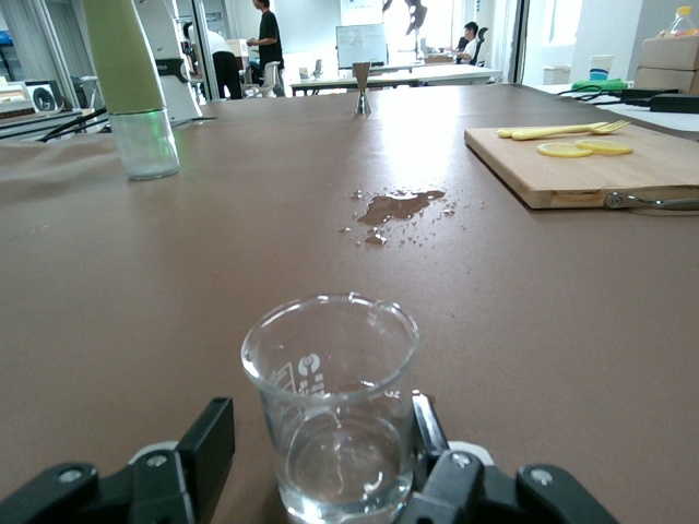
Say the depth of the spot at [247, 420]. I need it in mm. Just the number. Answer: 169
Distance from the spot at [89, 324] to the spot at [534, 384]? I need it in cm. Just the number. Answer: 23.7
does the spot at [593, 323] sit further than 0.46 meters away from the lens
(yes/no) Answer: No
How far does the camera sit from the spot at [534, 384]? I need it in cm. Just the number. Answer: 17.7
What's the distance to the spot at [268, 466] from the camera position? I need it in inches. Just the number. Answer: 5.9
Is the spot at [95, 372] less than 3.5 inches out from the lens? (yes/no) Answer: No
